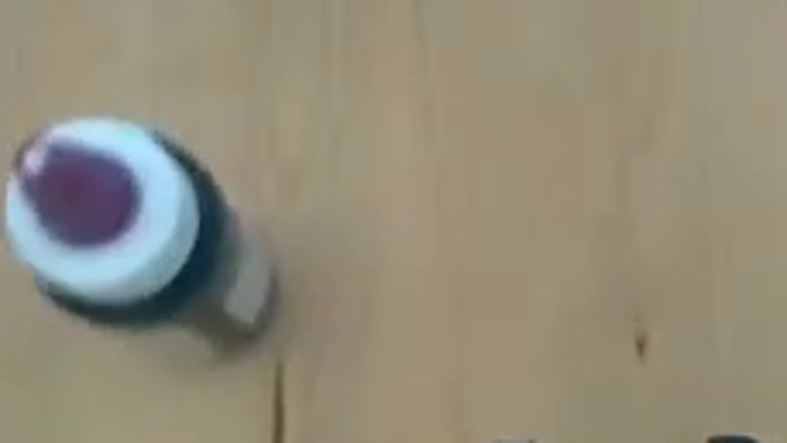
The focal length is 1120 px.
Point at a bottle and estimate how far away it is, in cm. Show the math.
Pixel: (135, 245)
Edge pixels: (123, 326), (163, 135)
Size in pixels = √((163 - 123)² + (326 - 135)²) = 195 px
Real size ≈ 3.2 cm
Depth = focal length × real size / size in pixels = 1120 × 3.2 / 195 = 18.4 cm
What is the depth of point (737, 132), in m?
0.279
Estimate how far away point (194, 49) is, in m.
0.272
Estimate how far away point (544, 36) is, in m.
0.279
